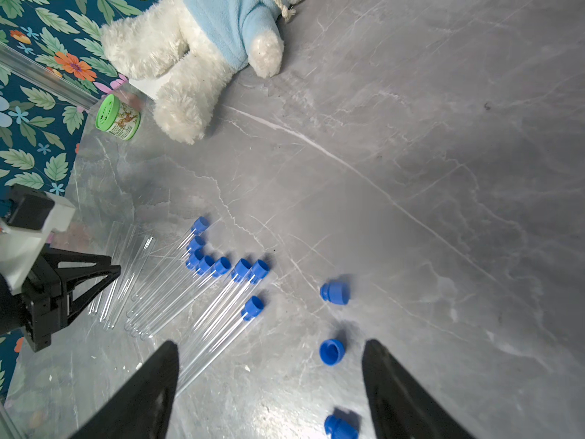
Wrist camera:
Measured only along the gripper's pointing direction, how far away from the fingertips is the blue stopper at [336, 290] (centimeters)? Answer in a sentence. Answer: Moving straight along its axis, the tool tip reaches the level of the blue stopper at [336, 290] after 8.5 cm.
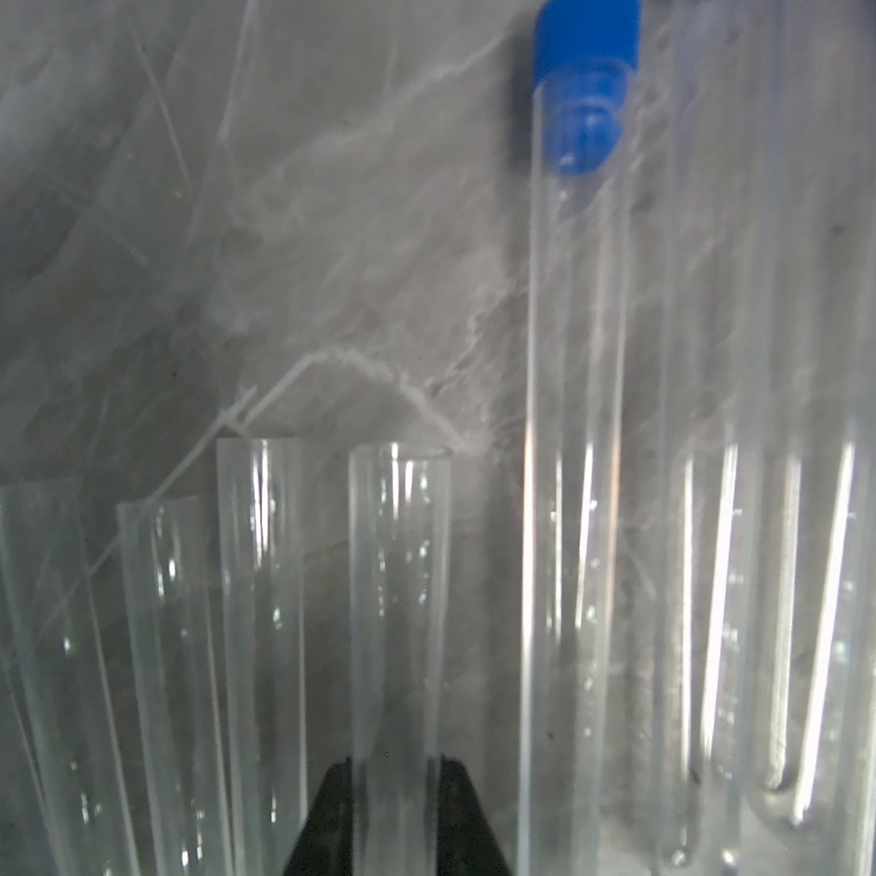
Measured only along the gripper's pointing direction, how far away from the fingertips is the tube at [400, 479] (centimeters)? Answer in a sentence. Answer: Moving straight along its axis, the tool tip reaches the level of the tube at [400, 479] after 3.0 cm.
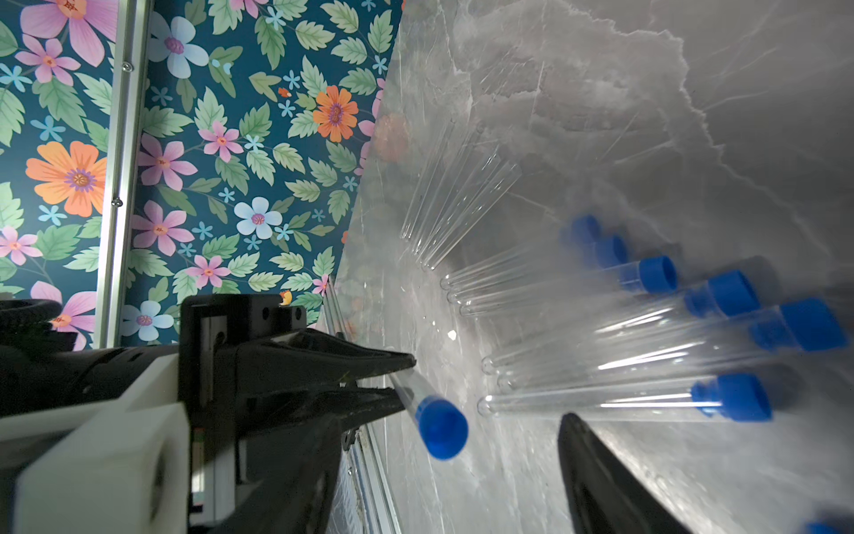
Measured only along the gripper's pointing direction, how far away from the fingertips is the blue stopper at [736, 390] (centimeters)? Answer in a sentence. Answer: Moving straight along its axis, the tool tip reaches the level of the blue stopper at [736, 390] after 1.4 cm.
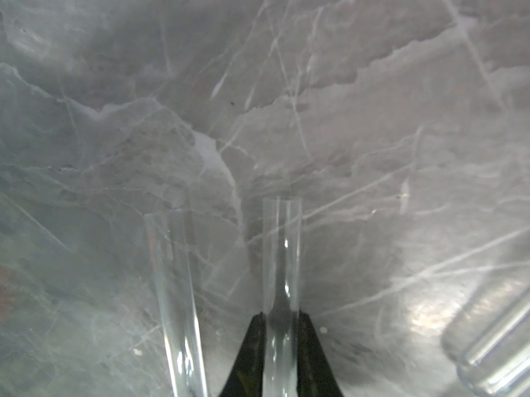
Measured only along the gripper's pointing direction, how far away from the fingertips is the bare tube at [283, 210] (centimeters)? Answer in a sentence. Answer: Moving straight along its axis, the tool tip reaches the level of the bare tube at [283, 210] after 1.7 cm.
